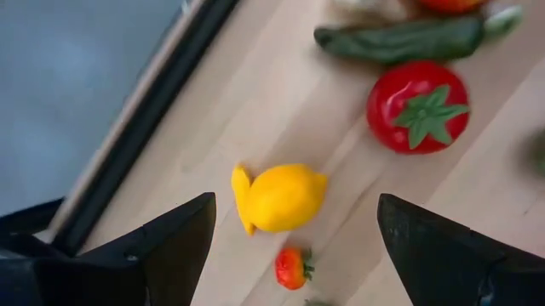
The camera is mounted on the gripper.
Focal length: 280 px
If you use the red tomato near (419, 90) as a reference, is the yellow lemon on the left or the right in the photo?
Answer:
left
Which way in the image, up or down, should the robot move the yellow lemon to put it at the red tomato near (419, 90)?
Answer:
up
